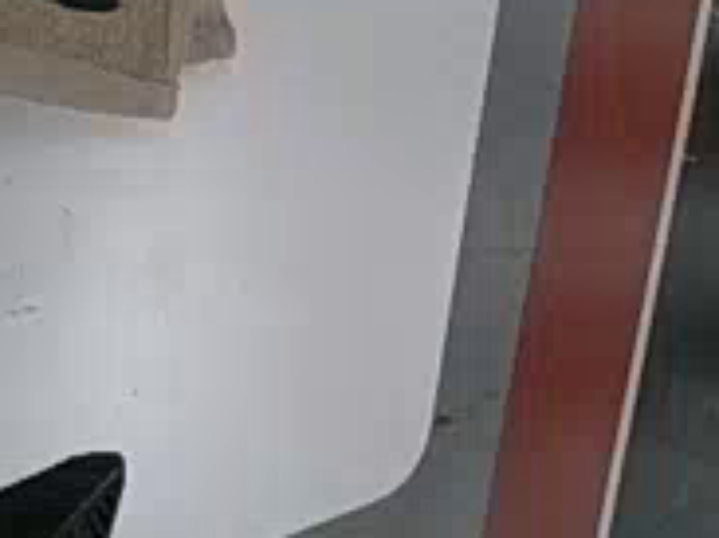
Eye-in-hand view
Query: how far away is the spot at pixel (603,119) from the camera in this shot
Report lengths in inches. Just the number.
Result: 92.7
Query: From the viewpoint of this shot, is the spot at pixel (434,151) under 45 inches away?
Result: Yes.
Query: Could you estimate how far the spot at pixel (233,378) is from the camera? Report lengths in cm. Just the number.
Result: 40.6
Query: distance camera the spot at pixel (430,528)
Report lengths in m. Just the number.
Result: 2.144
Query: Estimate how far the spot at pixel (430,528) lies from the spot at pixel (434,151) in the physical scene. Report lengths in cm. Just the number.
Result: 181.6
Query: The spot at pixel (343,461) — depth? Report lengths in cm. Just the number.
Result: 48.2
